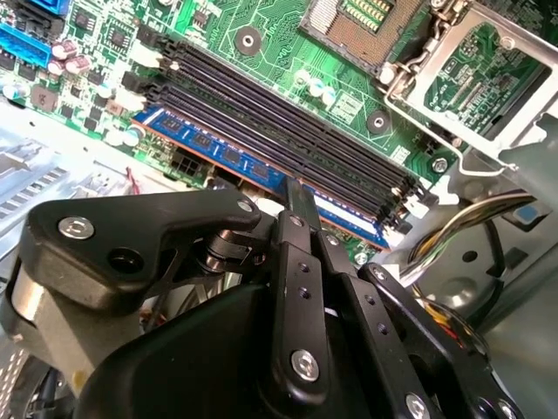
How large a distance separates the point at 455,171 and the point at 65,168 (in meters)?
0.213

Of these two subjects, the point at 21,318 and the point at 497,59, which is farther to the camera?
the point at 497,59

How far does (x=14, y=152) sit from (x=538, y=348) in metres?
0.330

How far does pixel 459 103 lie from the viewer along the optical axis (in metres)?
0.172

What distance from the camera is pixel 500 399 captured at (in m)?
0.082

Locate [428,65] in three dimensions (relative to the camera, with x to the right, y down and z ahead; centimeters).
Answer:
(6.9, -6.6, 15.7)

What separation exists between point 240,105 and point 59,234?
0.386 ft

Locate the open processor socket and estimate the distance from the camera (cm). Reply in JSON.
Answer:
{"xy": [375, 27], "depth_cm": 15.5}

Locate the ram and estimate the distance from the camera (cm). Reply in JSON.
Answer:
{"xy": [217, 153], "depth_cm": 15.7}

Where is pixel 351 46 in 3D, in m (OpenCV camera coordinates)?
(0.034, -0.074, 0.157)

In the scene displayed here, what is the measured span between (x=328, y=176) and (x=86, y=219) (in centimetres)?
13.2

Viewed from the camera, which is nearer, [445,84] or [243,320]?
[243,320]

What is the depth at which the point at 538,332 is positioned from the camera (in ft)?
0.744

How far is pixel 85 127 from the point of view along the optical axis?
0.573 feet

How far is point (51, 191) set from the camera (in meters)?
0.163

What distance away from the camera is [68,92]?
0.547 ft

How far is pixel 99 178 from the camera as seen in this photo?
19.0 cm

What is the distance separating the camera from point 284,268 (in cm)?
9.0

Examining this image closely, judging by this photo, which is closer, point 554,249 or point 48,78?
point 48,78
